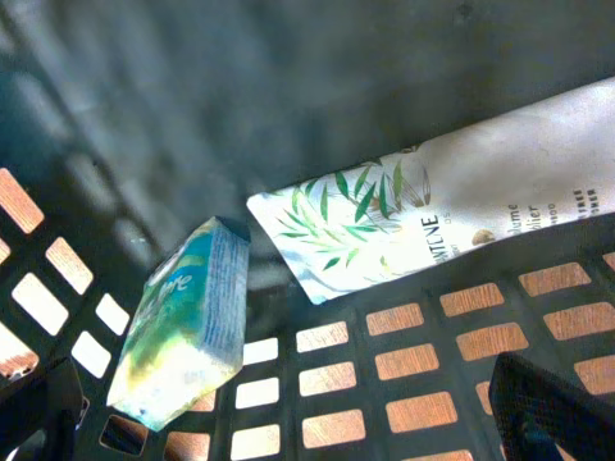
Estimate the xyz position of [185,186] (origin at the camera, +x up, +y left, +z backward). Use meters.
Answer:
(0.020, 0.054, -0.182)

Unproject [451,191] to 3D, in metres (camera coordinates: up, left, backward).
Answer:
(0.015, -0.056, -0.164)

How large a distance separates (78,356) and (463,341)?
16.3 cm

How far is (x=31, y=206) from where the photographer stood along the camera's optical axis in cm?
16.2

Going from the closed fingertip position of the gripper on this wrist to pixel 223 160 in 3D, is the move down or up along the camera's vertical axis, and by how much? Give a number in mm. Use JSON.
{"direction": "up", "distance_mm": 64}

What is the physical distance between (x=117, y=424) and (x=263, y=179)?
123 millimetres

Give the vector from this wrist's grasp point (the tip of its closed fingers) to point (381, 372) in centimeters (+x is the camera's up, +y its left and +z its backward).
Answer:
(-2.9, -3.8, -9.0)

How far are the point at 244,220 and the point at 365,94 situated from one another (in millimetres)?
77

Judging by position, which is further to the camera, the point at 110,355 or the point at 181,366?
the point at 110,355

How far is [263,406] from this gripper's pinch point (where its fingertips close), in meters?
0.109

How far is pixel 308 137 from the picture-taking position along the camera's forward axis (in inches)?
6.73

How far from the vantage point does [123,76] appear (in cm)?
15.6

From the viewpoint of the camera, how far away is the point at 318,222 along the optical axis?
0.169m

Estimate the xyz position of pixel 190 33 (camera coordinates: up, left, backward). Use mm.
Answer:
(71, 43, -149)

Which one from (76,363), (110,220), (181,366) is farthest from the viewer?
(110,220)

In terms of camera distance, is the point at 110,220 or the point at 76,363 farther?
the point at 110,220

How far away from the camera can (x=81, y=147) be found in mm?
170

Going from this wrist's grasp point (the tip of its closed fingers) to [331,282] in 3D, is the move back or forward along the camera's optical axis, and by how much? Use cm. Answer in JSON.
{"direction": "forward", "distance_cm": 9.9}

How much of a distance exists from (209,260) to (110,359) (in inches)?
2.67

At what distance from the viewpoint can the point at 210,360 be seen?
0.143m

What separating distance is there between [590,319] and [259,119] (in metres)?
0.157

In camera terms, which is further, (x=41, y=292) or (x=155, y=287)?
(x=155, y=287)

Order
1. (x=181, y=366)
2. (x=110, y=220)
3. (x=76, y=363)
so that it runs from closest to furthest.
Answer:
1. (x=181, y=366)
2. (x=76, y=363)
3. (x=110, y=220)

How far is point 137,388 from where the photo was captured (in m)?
0.150

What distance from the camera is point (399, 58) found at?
0.510 ft

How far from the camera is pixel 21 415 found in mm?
73

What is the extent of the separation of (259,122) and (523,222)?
113 mm
